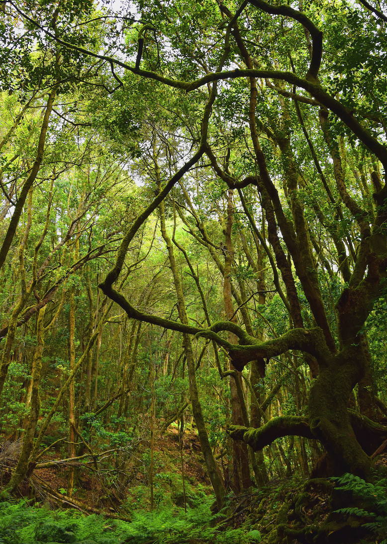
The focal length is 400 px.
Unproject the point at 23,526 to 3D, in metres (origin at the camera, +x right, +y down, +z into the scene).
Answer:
(-2.88, 4.33, 6.73)

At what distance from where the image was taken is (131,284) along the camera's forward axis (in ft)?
75.8

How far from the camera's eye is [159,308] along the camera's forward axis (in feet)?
76.9

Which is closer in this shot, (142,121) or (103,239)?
(142,121)

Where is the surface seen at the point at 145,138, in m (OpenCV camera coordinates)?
(-1.48, -4.10, 12.74)

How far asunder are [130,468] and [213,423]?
15.7 feet

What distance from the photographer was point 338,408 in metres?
5.35

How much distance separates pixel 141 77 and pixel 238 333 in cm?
766

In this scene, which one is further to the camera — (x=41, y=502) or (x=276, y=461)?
(x=276, y=461)

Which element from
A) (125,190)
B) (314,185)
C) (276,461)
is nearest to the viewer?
(314,185)

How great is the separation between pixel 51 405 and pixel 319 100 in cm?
1593

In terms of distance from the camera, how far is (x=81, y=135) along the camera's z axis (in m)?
13.6

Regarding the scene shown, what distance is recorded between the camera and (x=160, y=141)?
13.5 metres

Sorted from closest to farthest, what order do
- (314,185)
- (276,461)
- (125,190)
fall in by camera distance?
1. (314,185)
2. (276,461)
3. (125,190)

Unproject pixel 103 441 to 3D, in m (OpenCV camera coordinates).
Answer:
(-3.65, 6.94, 16.19)

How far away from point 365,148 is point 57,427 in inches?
604

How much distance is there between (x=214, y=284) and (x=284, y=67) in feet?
47.2

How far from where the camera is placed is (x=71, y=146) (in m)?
12.1

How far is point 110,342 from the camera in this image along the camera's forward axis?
20.7 meters

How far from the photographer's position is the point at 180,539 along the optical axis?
792cm

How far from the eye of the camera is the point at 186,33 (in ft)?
27.4

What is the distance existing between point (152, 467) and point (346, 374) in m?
9.13

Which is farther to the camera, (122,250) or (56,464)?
(56,464)
